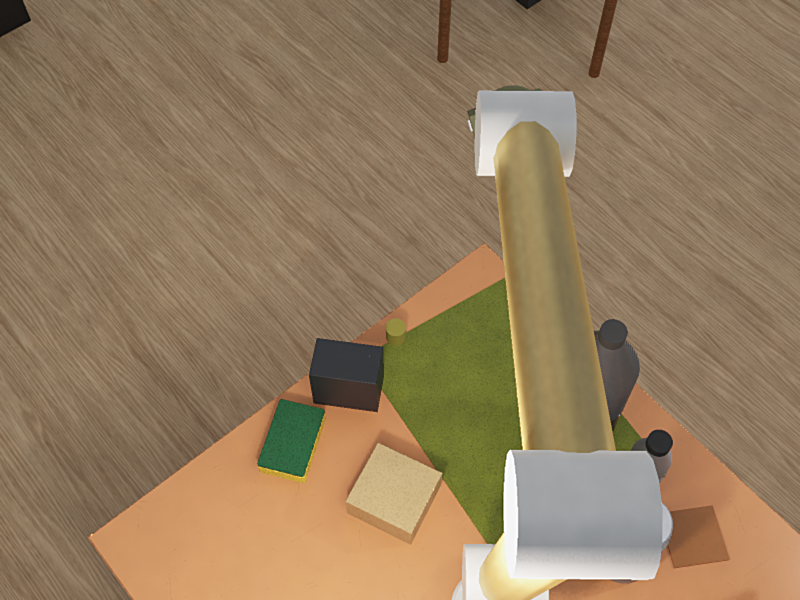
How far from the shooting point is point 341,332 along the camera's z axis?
2.164 meters

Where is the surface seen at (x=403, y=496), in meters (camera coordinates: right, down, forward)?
(0.004, 0.250, 1.292)

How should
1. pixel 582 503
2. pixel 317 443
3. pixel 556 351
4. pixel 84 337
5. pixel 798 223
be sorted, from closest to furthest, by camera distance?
pixel 582 503 → pixel 556 351 → pixel 317 443 → pixel 84 337 → pixel 798 223

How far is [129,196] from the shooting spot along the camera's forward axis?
234.5 centimetres

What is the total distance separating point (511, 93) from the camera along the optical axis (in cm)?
95.3

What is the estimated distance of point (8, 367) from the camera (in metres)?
2.121

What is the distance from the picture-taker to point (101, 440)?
2038 millimetres

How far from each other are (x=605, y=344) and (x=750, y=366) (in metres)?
1.135

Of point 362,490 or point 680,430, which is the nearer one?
point 362,490

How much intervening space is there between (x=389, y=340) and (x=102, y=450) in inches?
33.63

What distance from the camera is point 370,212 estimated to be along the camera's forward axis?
2.323m

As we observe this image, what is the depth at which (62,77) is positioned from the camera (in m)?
2.530

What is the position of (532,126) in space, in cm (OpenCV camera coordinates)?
(12.1, -15.8, 92.7)

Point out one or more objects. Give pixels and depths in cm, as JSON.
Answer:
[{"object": "box", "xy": [393, 493], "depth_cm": 129.4}, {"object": "tile", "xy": [696, 538], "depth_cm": 131.0}]

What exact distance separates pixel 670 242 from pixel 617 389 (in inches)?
47.56

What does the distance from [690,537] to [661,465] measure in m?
0.148

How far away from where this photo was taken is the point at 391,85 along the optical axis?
2.518 m

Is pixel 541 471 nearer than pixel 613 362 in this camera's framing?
Yes
